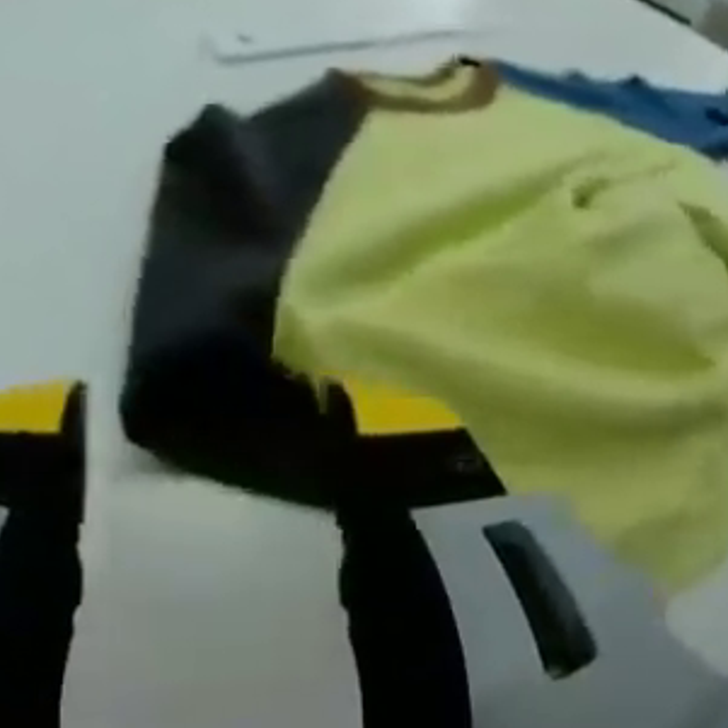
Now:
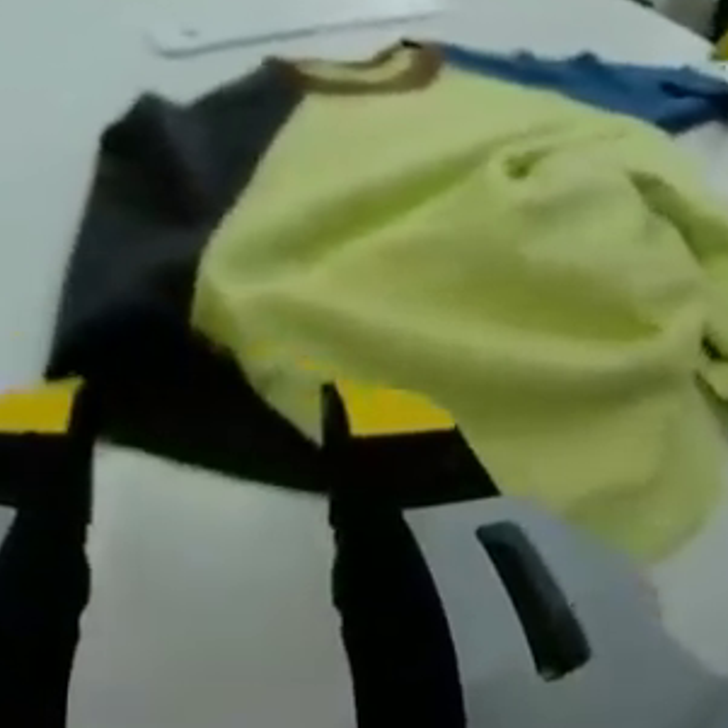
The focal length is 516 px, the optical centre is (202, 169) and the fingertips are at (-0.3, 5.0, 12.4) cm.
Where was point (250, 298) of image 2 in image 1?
[327, 324]
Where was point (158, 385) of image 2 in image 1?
[232, 413]
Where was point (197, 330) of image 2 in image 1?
[276, 359]
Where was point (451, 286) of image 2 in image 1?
[519, 315]
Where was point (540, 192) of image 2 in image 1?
[607, 223]
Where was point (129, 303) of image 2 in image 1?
[206, 328]
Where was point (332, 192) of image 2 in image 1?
[401, 214]
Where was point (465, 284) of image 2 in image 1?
[533, 313]
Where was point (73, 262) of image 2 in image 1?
[143, 277]
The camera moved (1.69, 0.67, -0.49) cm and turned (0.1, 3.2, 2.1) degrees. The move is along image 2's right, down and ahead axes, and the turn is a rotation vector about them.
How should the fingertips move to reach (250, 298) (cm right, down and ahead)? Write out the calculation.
In image 1: (327, 324)
Lens distortion: too large to triangulate
Estimated depth ≈ 15.4 cm
Right of the camera ≈ 1.5 cm
Down from the camera ≈ 4.0 cm
From the fingertips = (right, down, depth) − fingertips = (1.5, 4.0, 15.4) − (-0.3, 5.0, 12.4) = (1.8, -1.0, 3.0) cm
Between the fingers? no
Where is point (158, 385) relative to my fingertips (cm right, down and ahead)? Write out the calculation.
In image 1: (232, 413)
Lens distortion: too large to triangulate
Estimated depth ≈ 14.3 cm
Right of the camera ≈ -1.3 cm
Down from the camera ≈ 6.4 cm
From the fingertips = (right, down, depth) − fingertips = (-1.3, 6.4, 14.3) − (-0.3, 5.0, 12.4) = (-1.0, 1.4, 1.9) cm
Between the fingers? no
